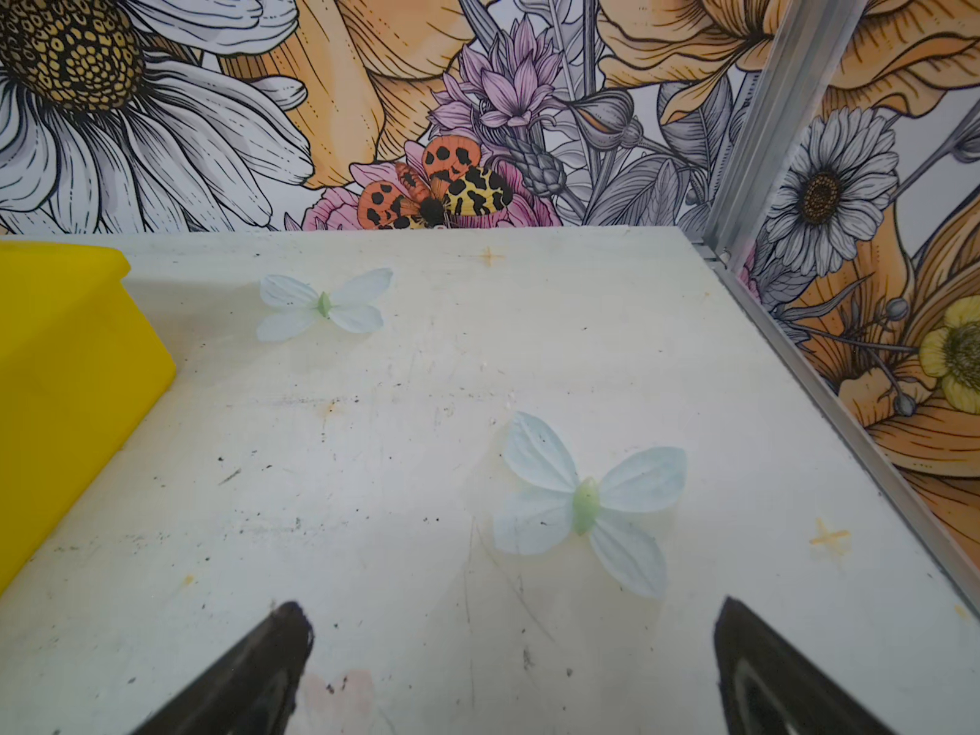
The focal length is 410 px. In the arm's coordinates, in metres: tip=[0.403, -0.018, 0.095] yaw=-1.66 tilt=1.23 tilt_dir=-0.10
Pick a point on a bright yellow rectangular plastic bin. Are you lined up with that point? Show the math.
Bright yellow rectangular plastic bin: at (53, 365)
Spot straight below the gripper: (501, 694)
Error right in the picture ≈ -0.201 m
Error up in the picture ≈ 0.104 m
Picture right, in the arm's axes = (cos(yaw), sin(yaw)) = (cos(-1.66), sin(-1.66)) = (-0.089, -0.996)
Picture up, in the arm's axes = (-sin(yaw), cos(yaw)) = (0.996, -0.089)
Move = error right × picture right + error up × picture up = -0.201 × (-0.089, -0.996) + 0.104 × (0.996, -0.089) = (0.121, 0.191) m
Target = tip + move = (0.403, -0.018) + (0.121, 0.191) = (0.524, 0.173) m
Distance to move = √(0.121² + 0.191²) = 0.226 m
Lined up (within 0.02 m)? 0.226 ≥ 0.02, so no
